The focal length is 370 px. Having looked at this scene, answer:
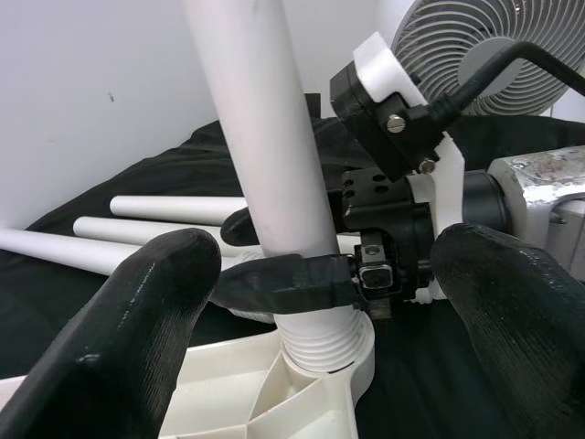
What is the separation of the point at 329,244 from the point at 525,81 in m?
0.45

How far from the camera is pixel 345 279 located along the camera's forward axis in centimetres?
15.7

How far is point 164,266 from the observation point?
0.242ft

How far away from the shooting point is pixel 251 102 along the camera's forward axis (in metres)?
0.14

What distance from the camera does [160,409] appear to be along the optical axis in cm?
6.6

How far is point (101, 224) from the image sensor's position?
41.9cm

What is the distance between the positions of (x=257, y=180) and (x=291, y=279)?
4.5 cm

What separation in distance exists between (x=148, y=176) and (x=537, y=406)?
56.5 centimetres

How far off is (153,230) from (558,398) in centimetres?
36.7

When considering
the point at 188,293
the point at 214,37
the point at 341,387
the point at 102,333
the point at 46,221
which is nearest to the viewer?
the point at 102,333

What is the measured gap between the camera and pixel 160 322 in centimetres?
6.7

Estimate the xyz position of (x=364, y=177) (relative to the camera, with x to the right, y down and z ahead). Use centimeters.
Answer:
(3.5, -2.1, 18.8)

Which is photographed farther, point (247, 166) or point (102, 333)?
point (247, 166)

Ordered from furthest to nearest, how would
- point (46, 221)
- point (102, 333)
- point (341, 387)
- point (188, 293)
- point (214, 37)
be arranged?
point (46, 221), point (341, 387), point (214, 37), point (188, 293), point (102, 333)

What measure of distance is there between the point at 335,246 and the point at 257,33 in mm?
101

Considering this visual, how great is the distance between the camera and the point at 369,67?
138 mm

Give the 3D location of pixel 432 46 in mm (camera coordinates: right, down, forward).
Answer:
(183, -229, 487)

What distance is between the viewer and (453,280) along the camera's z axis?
0.301 feet

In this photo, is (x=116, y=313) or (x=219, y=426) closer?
(x=116, y=313)

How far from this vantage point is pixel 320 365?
201 mm

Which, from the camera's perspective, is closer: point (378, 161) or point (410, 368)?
point (378, 161)

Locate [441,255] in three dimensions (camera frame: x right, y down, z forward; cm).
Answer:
(3.9, 1.0, 9.8)

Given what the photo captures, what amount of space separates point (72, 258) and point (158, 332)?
37.6 centimetres
